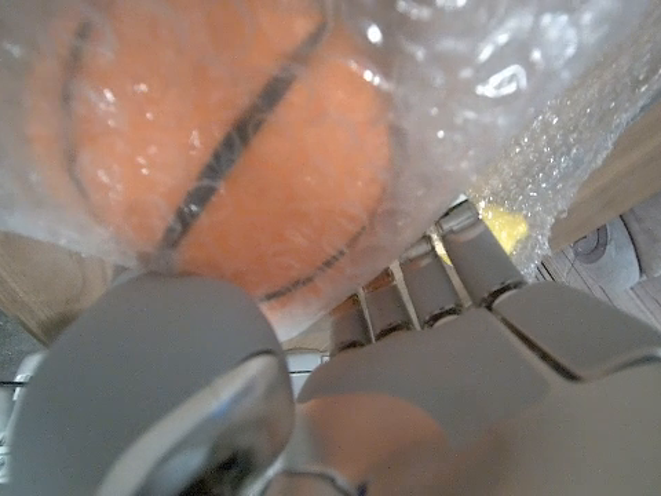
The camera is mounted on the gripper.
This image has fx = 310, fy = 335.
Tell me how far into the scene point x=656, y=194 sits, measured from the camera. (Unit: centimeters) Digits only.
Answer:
39.8
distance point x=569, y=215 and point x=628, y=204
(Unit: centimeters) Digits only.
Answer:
11.8
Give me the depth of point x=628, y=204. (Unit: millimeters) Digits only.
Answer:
392
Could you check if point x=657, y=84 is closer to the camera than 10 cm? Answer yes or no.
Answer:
no
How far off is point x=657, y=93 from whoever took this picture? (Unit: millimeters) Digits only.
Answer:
213
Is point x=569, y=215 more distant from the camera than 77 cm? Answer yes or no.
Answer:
no
